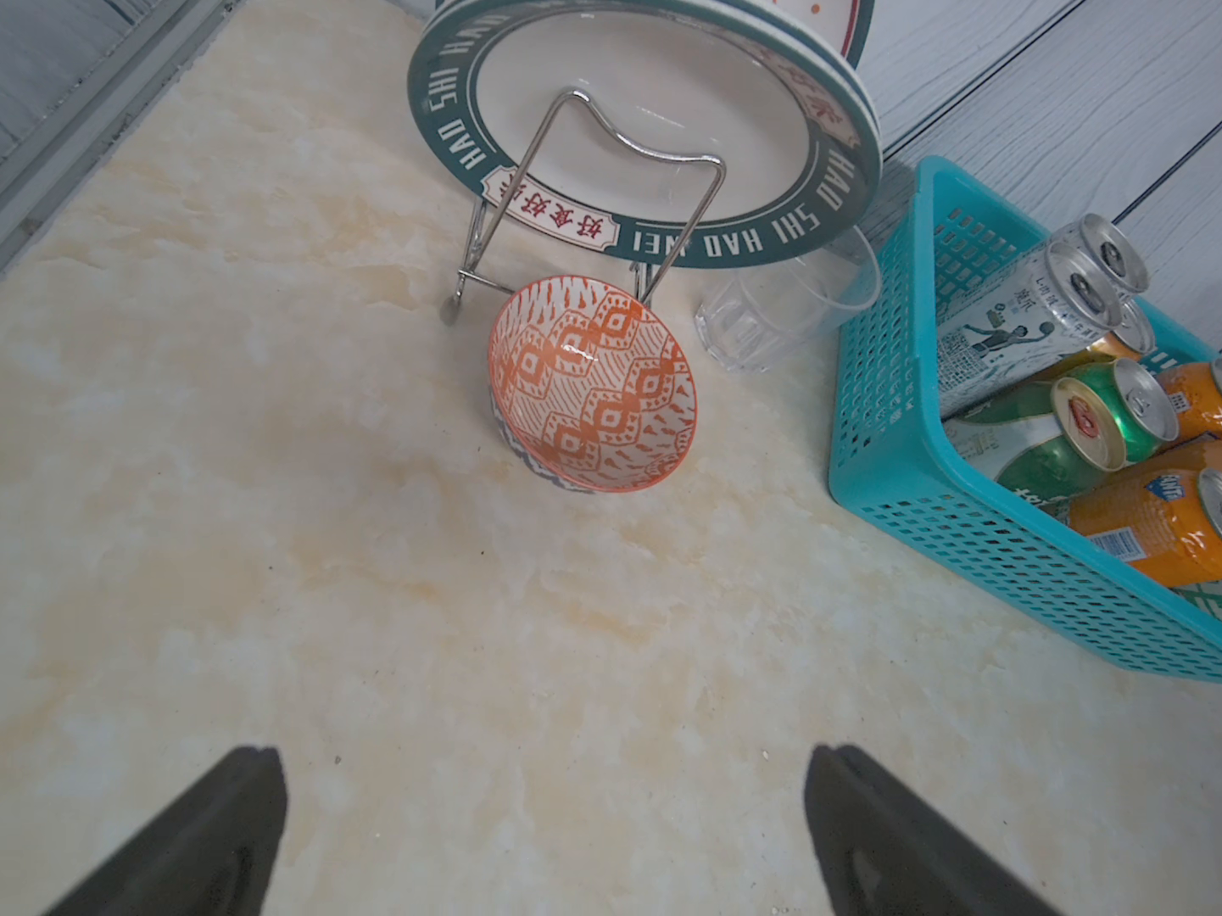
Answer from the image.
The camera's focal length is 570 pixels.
### Quick check: width of the orange bowl?
~10.9 centimetres

### For this image, determine the depth of the orange bowl.
~33.6 centimetres

